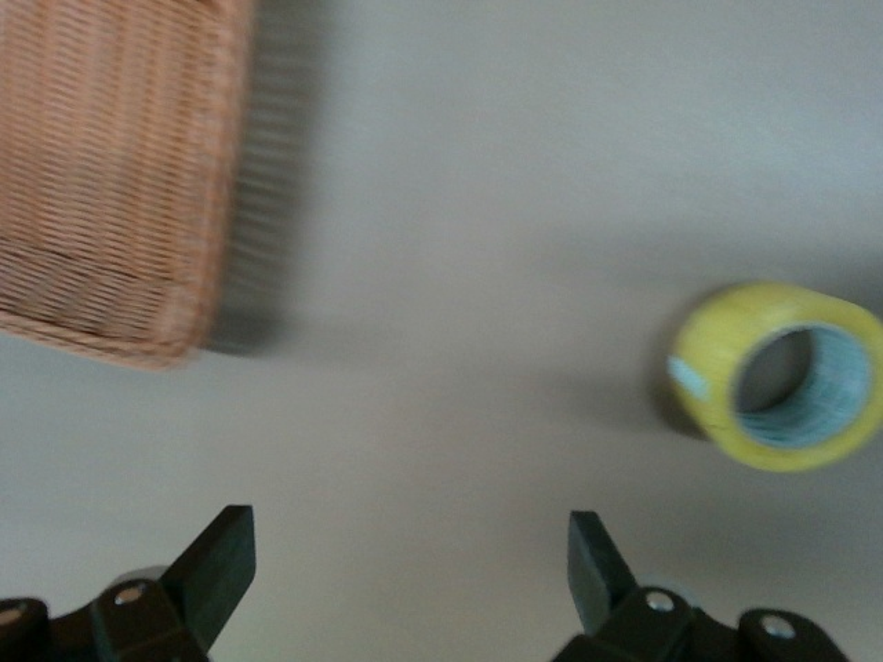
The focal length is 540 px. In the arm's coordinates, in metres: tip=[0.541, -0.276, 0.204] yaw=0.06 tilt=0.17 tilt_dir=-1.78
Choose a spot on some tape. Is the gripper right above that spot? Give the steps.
Tape: at (832, 414)
Spot straight below the gripper: (444, 353)
Offset right in the image ≈ 0.241 m
Offset up in the image ≈ -0.033 m
Image right, in the arm's axes = (cos(yaw), sin(yaw)) = (cos(0.06), sin(0.06)) = (0.998, 0.060)
Image up, in the arm's axes = (-sin(yaw), cos(yaw)) = (-0.060, 0.998)
Move = offset right × image right + offset up × image up = 0.241 × (0.998, 0.060) + (-0.033) × (-0.060, 0.998) = (0.242, -0.018) m
Goal = tip + move = (0.541, -0.276) + (0.242, -0.018) = (0.783, -0.294) m
Distance to move = √(0.242² + (-0.018)²) = 0.243 m
Lined up (within 0.02 m)? 0.243 ≥ 0.02, so no
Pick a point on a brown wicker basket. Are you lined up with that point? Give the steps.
Brown wicker basket: at (124, 90)
Spot straight below the gripper: (444, 353)
Offset right in the image ≈ -0.190 m
Offset up in the image ≈ 0.168 m
Image right, in the arm's axes = (cos(yaw), sin(yaw)) = (cos(0.06), sin(0.06)) = (0.998, 0.060)
Image up, in the arm's axes = (-sin(yaw), cos(yaw)) = (-0.060, 0.998)
Move = offset right × image right + offset up × image up = -0.190 × (0.998, 0.060) + 0.168 × (-0.060, 0.998) = (-0.200, 0.156) m
Goal = tip + move = (0.541, -0.276) + (-0.200, 0.156) = (0.341, -0.120) m
Distance to move = √((-0.200)² + 0.156²) = 0.254 m
Lined up (within 0.02 m)? 0.254 ≥ 0.02, so no
